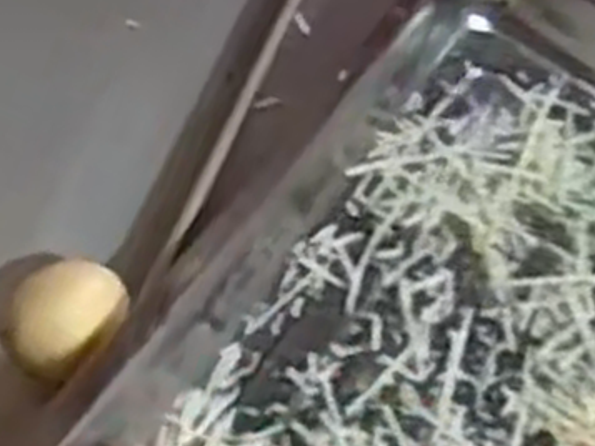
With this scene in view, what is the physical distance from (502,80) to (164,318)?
207 millimetres

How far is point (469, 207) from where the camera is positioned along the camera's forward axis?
0.519m

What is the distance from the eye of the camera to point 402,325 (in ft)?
1.607

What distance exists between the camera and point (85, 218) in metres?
0.484

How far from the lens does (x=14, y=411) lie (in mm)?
442

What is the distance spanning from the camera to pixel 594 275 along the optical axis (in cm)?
51.7

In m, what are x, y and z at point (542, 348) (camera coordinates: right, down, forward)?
(0.093, 0.048, 0.498)

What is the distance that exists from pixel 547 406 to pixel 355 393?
0.073 m

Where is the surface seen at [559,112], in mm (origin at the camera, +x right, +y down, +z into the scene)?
(112, -49, 548)

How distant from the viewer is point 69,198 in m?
0.485

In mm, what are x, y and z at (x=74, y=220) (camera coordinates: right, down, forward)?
(-90, -1, 482)

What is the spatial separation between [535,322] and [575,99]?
10.9 cm

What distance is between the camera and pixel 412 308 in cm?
49.4

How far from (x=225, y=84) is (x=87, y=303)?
0.442ft

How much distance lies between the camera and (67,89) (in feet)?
1.668

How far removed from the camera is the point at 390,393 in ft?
1.559

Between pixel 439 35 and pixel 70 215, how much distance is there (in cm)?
18.1
